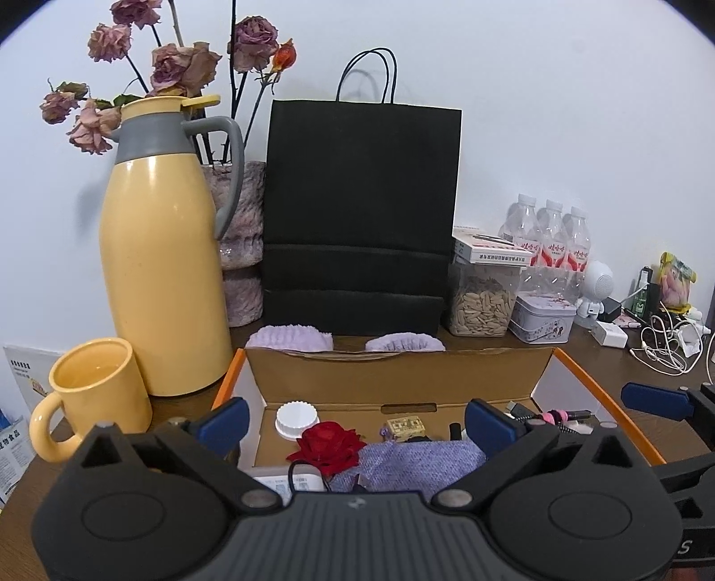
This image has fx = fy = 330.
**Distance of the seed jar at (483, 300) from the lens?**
About 461mm.

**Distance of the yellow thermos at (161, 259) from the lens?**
About 266mm.

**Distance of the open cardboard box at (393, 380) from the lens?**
About 316mm.

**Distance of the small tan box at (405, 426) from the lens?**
About 290mm.

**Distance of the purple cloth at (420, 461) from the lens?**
About 216mm.

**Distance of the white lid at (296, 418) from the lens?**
About 288mm.

